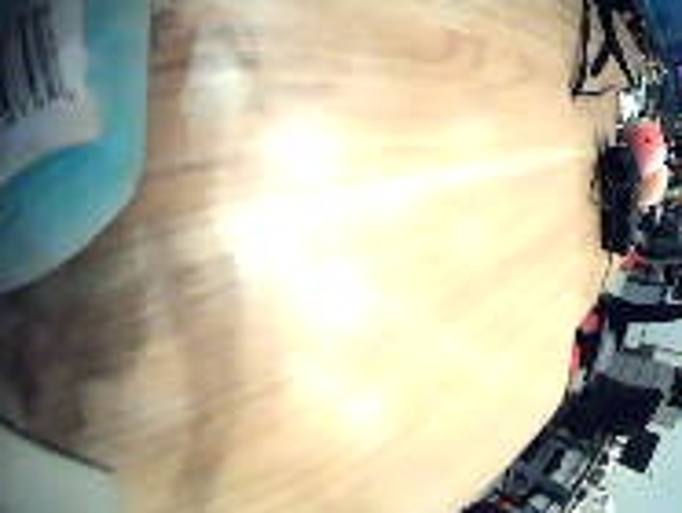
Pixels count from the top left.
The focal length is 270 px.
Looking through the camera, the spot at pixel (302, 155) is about 9.6 centimeters away.
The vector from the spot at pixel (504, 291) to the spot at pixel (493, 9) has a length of 19.4 centimeters.
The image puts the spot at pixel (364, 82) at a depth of 9.8 centimeters.
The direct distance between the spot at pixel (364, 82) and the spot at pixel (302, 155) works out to 4.1 centimeters.
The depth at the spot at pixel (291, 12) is 8.1 centimeters.
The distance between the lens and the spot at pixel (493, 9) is 11.4 centimeters.
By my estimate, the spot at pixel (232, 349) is 10.0 centimeters from the camera.
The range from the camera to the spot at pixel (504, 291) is 15.9 centimeters.
